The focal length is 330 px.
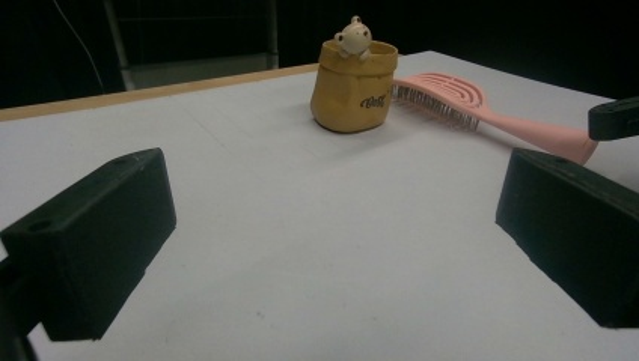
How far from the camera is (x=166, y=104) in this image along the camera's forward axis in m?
0.374

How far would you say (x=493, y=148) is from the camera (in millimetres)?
330

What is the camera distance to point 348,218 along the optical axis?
8.86 inches

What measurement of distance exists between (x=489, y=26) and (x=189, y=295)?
4.273 ft

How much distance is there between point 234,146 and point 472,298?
225mm

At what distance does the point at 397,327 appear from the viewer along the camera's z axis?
16.0 cm

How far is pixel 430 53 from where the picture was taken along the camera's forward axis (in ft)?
2.176

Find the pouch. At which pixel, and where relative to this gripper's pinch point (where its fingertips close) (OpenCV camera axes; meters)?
(351,89), offset (0.025, -0.082, 0.200)

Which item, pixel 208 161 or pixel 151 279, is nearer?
pixel 151 279

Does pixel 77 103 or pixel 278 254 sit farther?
pixel 77 103

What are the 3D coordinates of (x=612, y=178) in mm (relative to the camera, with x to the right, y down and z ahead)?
(263, -3, 292)

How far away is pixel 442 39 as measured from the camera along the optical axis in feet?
4.155

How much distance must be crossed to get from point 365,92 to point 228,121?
145 millimetres

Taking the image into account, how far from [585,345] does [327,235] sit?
14.2cm

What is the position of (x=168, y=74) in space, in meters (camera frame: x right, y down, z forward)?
(-0.741, -0.522, 1.584)

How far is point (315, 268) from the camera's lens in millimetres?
187

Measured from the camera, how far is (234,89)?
1.409 ft

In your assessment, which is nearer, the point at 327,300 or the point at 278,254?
the point at 327,300
